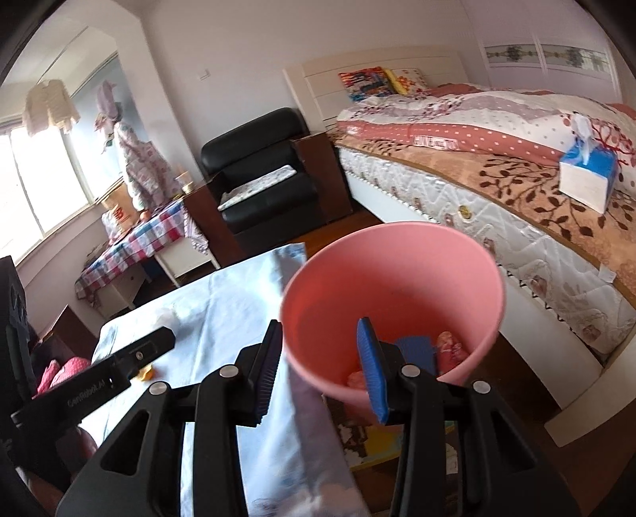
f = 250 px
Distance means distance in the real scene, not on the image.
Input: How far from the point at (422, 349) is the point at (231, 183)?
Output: 169.8 cm
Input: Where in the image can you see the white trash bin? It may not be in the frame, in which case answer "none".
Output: none
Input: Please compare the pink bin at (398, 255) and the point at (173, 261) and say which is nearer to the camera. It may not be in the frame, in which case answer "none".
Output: the pink bin at (398, 255)
